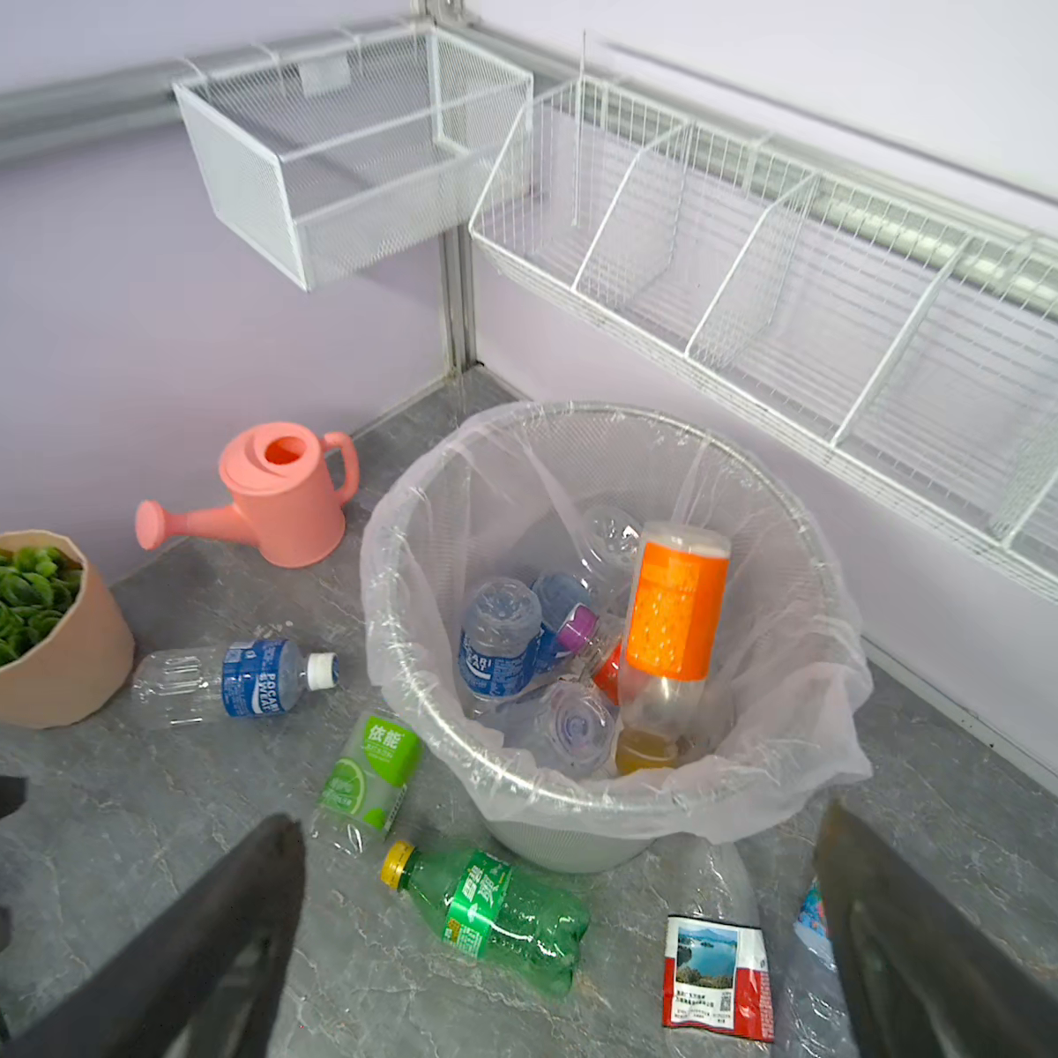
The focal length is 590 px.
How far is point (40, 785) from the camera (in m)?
0.510
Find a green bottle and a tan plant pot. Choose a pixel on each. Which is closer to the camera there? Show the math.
Green bottle: pixel (518, 923), depth ≈ 43.4 cm
Tan plant pot: pixel (66, 677), depth ≈ 49.5 cm
Comparison: 43.4 < 49.5
Answer: green bottle
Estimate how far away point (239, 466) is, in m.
0.580
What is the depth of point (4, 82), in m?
0.415
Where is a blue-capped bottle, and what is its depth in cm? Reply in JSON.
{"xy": [254, 677], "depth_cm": 51.7}
